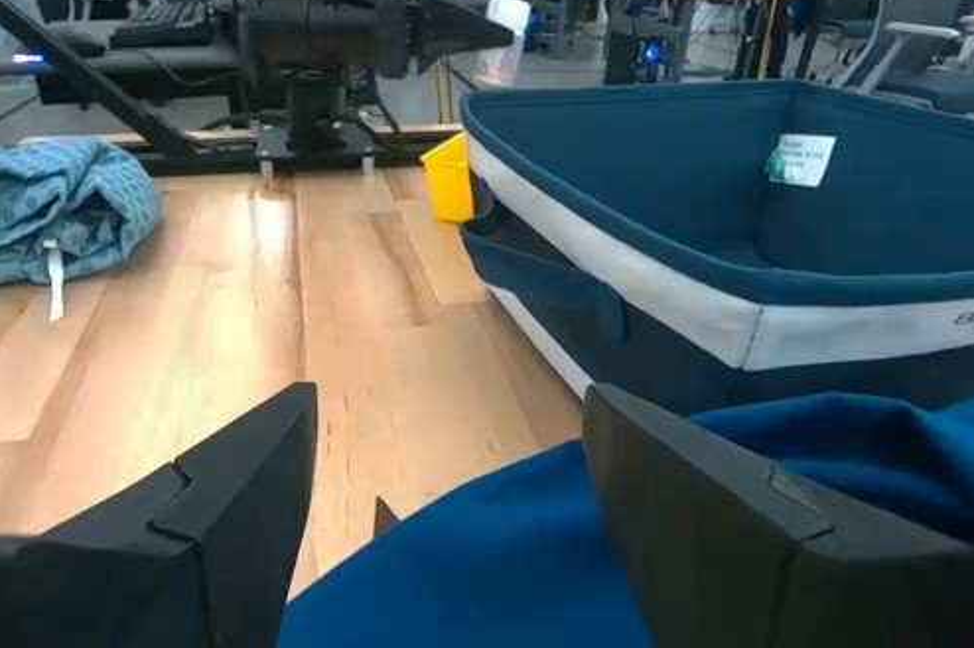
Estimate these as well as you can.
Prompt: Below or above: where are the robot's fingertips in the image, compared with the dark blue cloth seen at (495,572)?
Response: above

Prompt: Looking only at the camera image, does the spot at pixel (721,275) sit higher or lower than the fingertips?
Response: higher

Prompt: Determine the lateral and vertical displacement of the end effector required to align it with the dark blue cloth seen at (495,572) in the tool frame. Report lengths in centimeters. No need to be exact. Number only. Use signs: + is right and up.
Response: (1, -5)

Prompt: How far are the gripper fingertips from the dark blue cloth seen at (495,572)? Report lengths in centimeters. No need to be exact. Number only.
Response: 5

